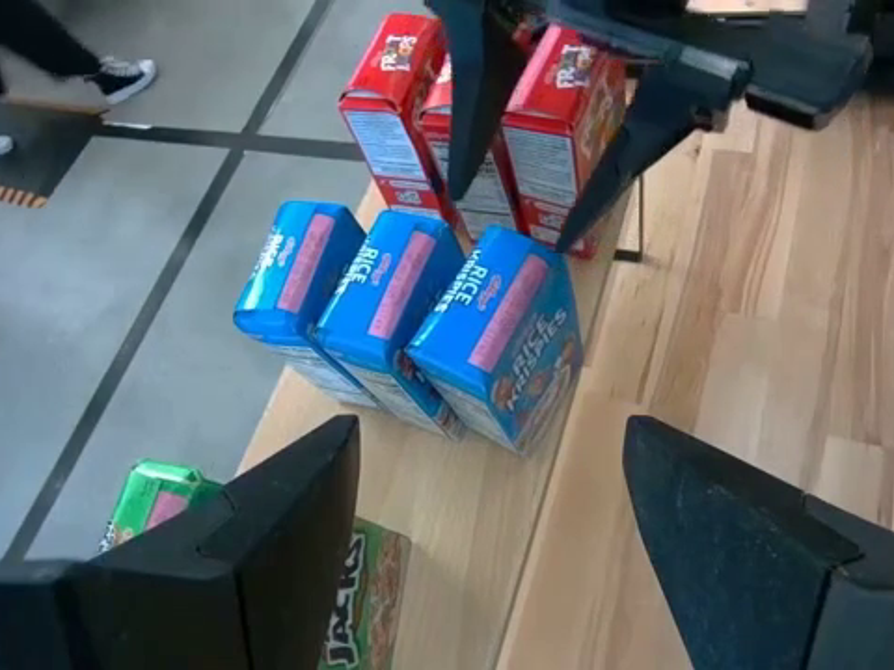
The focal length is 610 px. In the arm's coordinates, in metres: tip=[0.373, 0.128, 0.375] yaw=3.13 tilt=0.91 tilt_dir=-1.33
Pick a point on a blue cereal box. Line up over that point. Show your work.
Blue cereal box: at (498, 343)
Where the gripper would land: (627, 620)
Error right in the picture ≈ -0.023 m
Error up in the picture ≈ 0.083 m
Picture right, in the arm's axes = (cos(yaw), sin(yaw)) = (cos(3.13), sin(3.13)) = (-1.000, 0.012)
Picture up, in the arm's axes = (-sin(yaw), cos(yaw)) = (-0.012, -1.000)
Move = error right * picture right + error up * picture up = -0.023 * (-1.000, 0.012) + 0.083 * (-0.012, -1.000) = (0.022, -0.083) m
New position = tip + move = (0.373, 0.128) + (0.022, -0.083) = (0.395, 0.045) m
Length of the move = sqrt(0.022^2 + (-0.083)^2) = 0.086 m
Lined up to begin with (within 0.02 m)? 0.086 >= 0.02, so no
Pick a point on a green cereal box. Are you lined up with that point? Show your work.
Green cereal box: at (360, 635)
Where the gripper would land: (627, 620)
Error right in the picture ≈ -0.114 m
Error up in the picture ≈ -0.018 m
Picture right, in the arm's axes = (cos(yaw), sin(yaw)) = (cos(3.13), sin(3.13)) = (-1.000, 0.012)
Picture up, in the arm's axes = (-sin(yaw), cos(yaw)) = (-0.012, -1.000)
Move = error right * picture right + error up * picture up = -0.114 * (-1.000, 0.012) + (-0.018) * (-0.012, -1.000) = (0.114, 0.017) m
New position = tip + move = (0.373, 0.128) + (0.114, 0.017) = (0.487, 0.145) m
Length of the move = sqrt(0.114^2 + 0.017^2) = 0.115 m
Lined up (within 0.02 m)? 0.115 >= 0.02, so no
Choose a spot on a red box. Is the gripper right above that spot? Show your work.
Red box: at (397, 67)
Where the gripper would land: (627, 620)
Error right in the picture ≈ -0.068 m
Error up in the picture ≈ 0.259 m
Picture right, in the arm's axes = (cos(yaw), sin(yaw)) = (cos(3.13), sin(3.13)) = (-1.000, 0.012)
Picture up, in the arm's axes = (-sin(yaw), cos(yaw)) = (-0.012, -1.000)
Move = error right * picture right + error up * picture up = -0.068 * (-1.000, 0.012) + 0.259 * (-0.012, -1.000) = (0.065, -0.260) m
New position = tip + move = (0.373, 0.128) + (0.065, -0.260) = (0.438, -0.132) m
Length of the move = sqrt(0.065^2 + (-0.260)^2) = 0.268 m
Lined up (within 0.02 m)? 0.268 >= 0.02, so no
